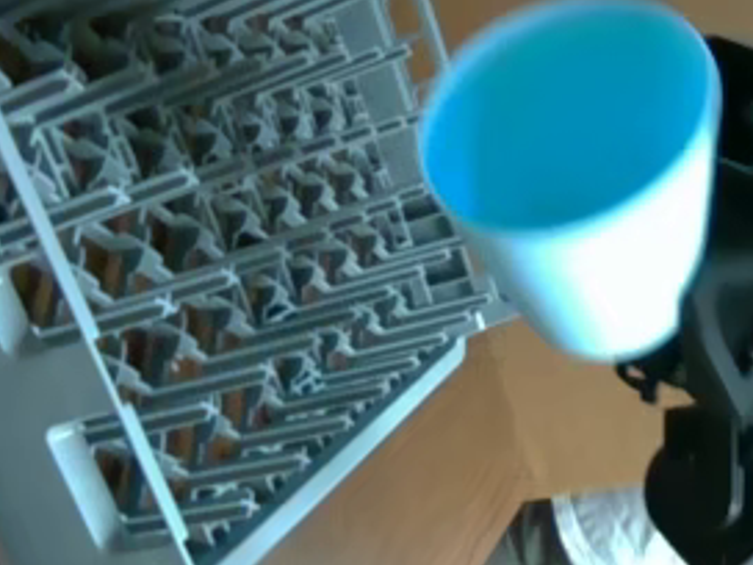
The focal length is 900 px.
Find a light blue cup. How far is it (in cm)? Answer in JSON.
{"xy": [577, 95], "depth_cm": 21.4}
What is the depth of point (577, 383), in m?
0.985
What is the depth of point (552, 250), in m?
0.205
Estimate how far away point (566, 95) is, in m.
0.215
